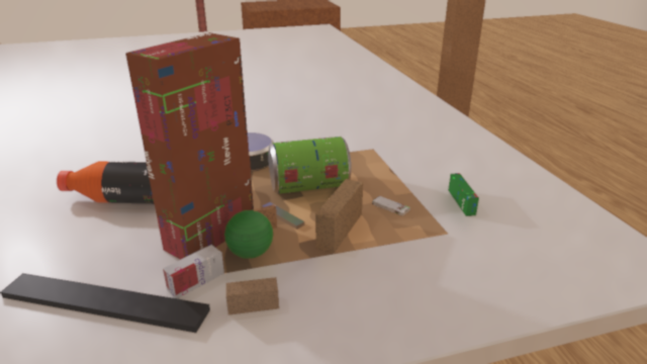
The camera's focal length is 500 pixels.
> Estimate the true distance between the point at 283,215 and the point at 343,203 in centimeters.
10
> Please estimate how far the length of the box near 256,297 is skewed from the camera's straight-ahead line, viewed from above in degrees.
80
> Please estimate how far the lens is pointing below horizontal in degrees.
29
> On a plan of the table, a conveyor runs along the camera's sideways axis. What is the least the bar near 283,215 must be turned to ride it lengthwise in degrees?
44
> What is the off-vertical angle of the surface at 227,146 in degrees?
0
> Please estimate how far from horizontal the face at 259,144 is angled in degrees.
1
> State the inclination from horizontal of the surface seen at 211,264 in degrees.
89
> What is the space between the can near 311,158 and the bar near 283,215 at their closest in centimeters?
2
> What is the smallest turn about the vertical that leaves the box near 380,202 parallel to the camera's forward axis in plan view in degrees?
51
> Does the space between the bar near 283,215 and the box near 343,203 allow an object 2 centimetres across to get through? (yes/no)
Yes.
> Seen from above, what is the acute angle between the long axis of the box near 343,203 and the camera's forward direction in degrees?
24
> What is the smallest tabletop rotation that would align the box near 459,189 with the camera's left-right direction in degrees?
83
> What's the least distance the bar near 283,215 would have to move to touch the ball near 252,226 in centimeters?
5
